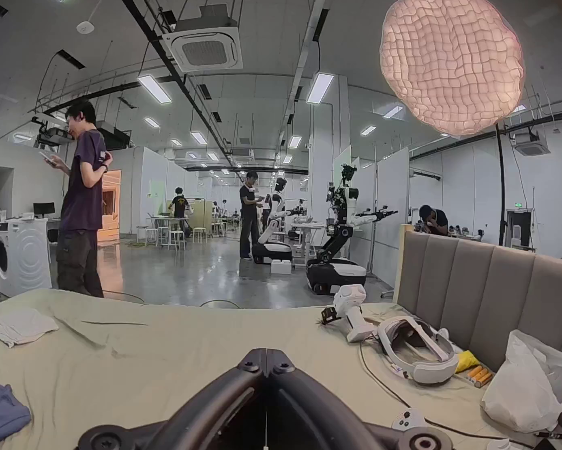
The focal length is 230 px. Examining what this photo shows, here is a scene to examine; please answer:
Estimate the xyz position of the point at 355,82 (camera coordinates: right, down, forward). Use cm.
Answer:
(218.9, -421.5, 580.7)

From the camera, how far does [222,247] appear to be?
5.526 m

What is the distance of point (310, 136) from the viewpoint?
6.184m

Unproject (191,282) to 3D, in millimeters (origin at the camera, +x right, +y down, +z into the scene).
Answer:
(-1168, 741, 2787)

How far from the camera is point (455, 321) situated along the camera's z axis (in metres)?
0.601

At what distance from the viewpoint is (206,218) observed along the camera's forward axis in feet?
21.481

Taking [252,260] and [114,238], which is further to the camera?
[114,238]

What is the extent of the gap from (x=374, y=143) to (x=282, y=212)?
5000mm

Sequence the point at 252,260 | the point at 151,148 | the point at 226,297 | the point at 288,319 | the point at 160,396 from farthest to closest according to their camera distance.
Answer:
the point at 151,148 > the point at 252,260 > the point at 226,297 > the point at 288,319 > the point at 160,396

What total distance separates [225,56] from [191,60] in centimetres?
52.5

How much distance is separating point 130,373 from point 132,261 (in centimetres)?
397.2

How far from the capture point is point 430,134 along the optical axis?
6.602m

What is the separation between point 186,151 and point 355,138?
5621 mm

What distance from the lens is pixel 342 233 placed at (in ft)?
8.709

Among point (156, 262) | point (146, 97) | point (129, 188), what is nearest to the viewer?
point (156, 262)

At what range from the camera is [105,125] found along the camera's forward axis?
16.061 feet

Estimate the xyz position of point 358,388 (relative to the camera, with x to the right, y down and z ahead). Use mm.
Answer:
(193, 384, 440)

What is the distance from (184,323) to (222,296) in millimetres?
1723

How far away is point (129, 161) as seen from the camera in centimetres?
610.4

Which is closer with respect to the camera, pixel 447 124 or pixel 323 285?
pixel 447 124

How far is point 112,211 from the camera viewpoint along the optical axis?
604.8cm

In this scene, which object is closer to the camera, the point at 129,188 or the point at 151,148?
the point at 129,188

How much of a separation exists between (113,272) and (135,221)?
3855mm
